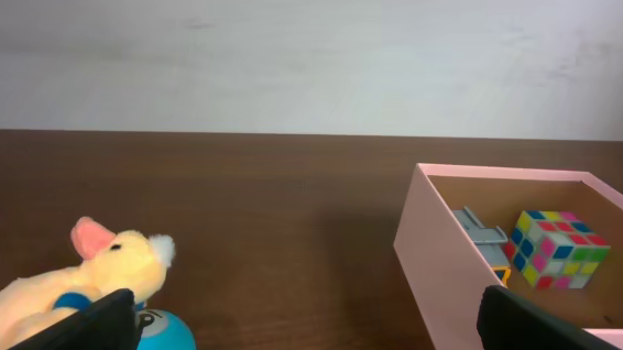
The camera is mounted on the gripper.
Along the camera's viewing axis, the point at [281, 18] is 0.547 m out.
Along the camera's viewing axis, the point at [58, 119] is 0.560 m out.
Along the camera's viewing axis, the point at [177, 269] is 0.335 m out.
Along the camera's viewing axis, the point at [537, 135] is 0.736 m out.
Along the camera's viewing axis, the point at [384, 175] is 0.536 m out.
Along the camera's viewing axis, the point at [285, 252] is 0.369 m out.
